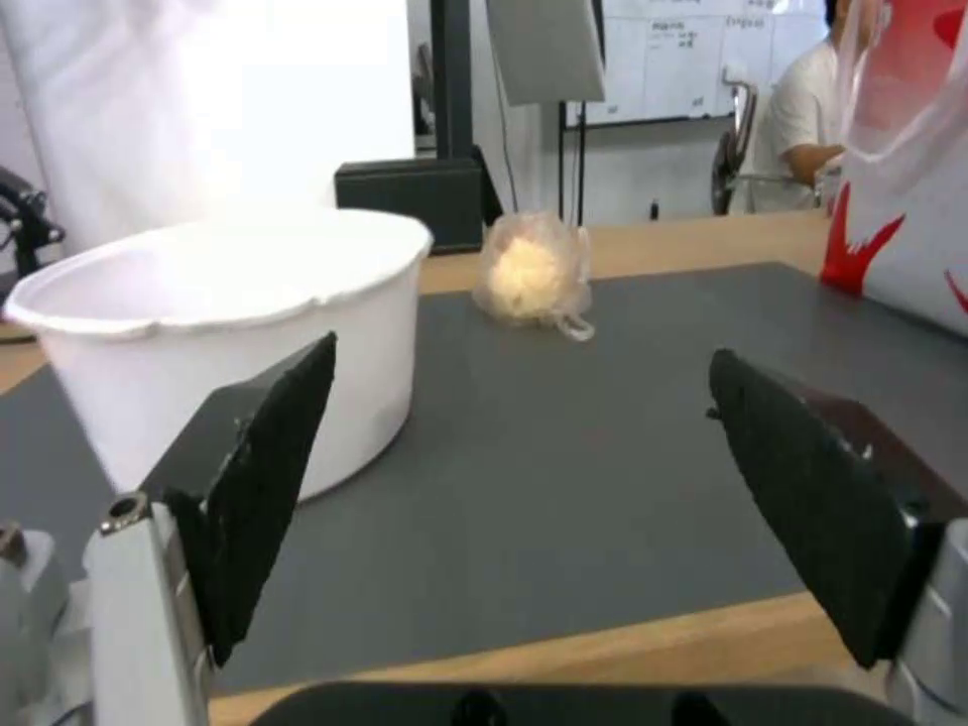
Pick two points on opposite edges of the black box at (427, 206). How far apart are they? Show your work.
Actual span: about 19.3 cm
Edge pixels: (342, 208), (481, 205)
Span in pixels = sqrt((481 - 342)^2 + (208 - 205)^2) = 139 px
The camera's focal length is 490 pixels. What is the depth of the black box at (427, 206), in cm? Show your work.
Depth = focal length * actual span / span in pixels = 490 * 19.3 / 139 = 68.0 cm
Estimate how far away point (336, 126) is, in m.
0.762
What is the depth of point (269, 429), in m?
0.097
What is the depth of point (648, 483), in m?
0.280
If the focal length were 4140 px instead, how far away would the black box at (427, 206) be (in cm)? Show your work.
Depth = focal length * actual span / span in pixels = 4140 * 19.3 / 139 = 574.8 cm
